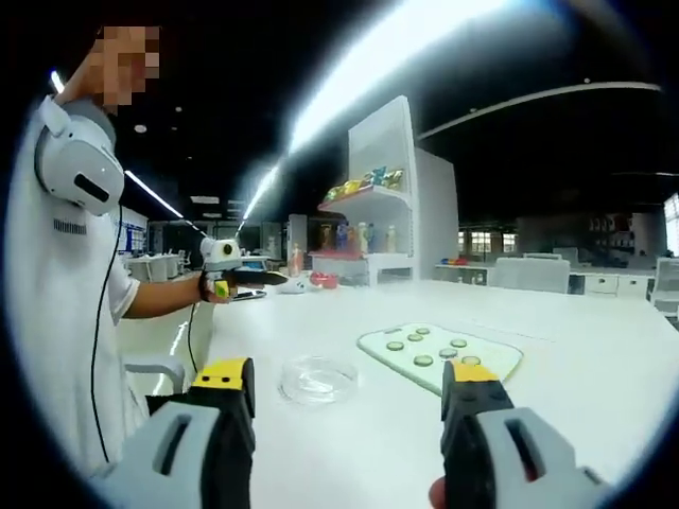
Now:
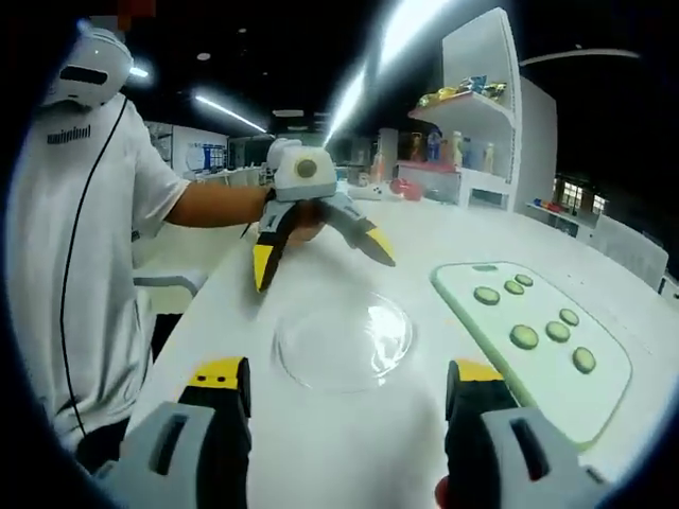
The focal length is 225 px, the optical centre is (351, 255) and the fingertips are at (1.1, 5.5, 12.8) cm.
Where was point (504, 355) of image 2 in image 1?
[413, 372]
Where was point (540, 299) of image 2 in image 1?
[435, 339]
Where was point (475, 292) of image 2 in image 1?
[387, 345]
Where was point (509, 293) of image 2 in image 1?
[411, 341]
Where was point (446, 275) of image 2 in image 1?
[366, 340]
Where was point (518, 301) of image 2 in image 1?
[418, 344]
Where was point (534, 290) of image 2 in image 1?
[430, 335]
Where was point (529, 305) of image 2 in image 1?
[427, 344]
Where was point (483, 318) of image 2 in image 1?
[394, 357]
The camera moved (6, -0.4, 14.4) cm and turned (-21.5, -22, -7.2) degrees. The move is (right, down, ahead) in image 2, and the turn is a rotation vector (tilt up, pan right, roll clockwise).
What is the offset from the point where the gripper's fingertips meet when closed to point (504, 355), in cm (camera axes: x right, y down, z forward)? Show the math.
Same point in image 1: (413, 372)
Lens distortion: significant, but it mostly cancels in the depth
Corrected for the turn = (413, 372) rotated by (21.5, 22, 7.2) degrees = (495, 302)
Disparity in y = 302 - 355 = -53 px
Pixels from centre = 302 - 255 = 47 px
Depth = (focal length × move down - pixels from centre × move ahead) / disparity = (225 × (-0.4) - 47 × 14.4) / (-53) = (-90 - 676.8) / (-53) = -766.8 / (-53) = 14.5 cm
Right of the camera ≈ 13.2 cm
Down from the camera ≈ 8.6 cm
From the fingertips = (right, down, depth) - fingertips = (13.2, 8.6, 14.5) - (1.1, 5.5, 12.8) = (12.1, 3.1, 1.7) cm
If I closed now, would that point be between the fingertips? no
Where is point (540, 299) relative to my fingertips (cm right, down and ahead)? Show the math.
Same point in image 1: (435, 339)
Lens distortion: too large to triangulate
Depth by eye ≈ 20.5 cm
Right of the camera ≈ 24.0 cm
Down from the camera ≈ 5.6 cm
From the fingertips = (right, down, depth) - fingertips = (24.0, 5.6, 20.5) - (1.1, 5.5, 12.8) = (22.9, 0.1, 7.7) cm
If I closed now, would that point be between the fingertips? no
